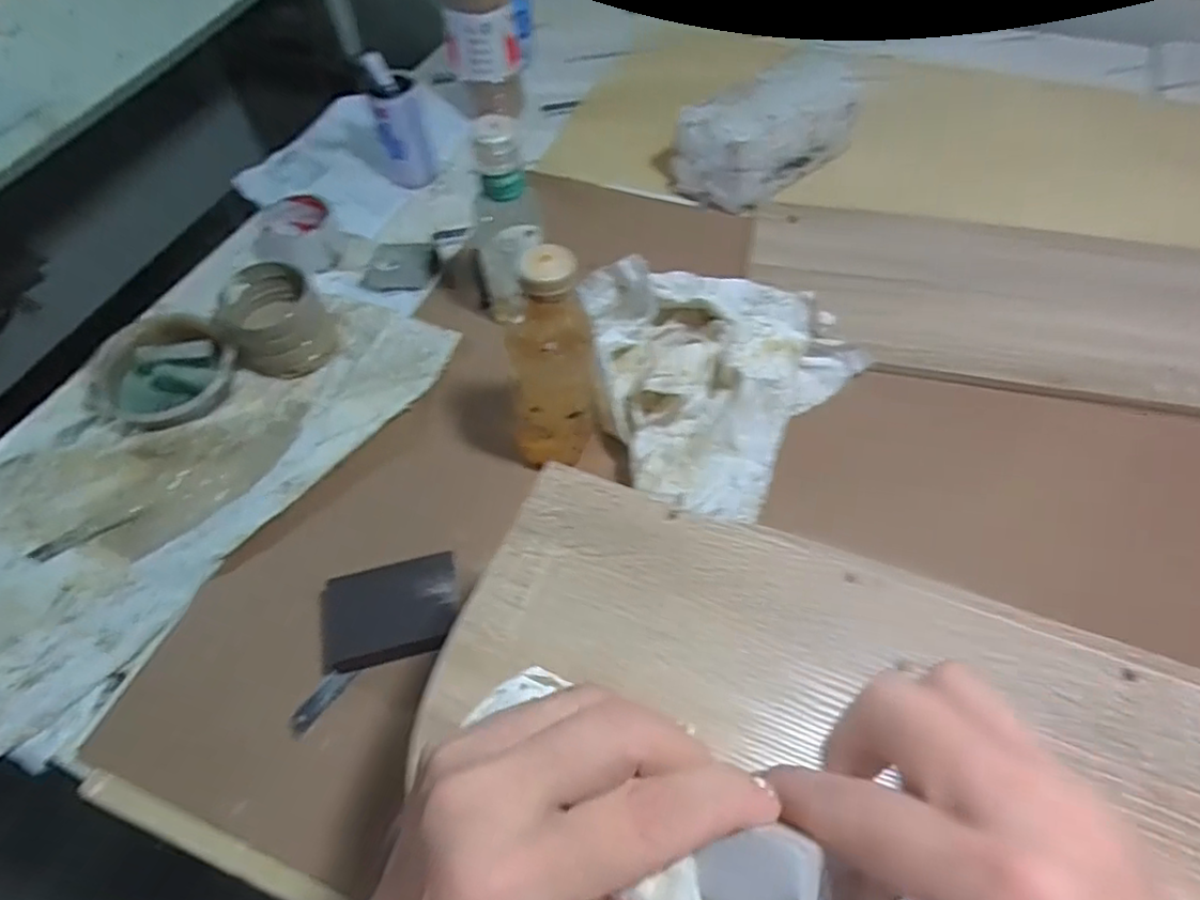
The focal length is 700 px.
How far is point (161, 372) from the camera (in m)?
0.666
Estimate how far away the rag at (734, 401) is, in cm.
61.5
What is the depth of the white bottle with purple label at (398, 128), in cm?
84.8
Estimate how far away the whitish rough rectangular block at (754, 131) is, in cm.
82.5
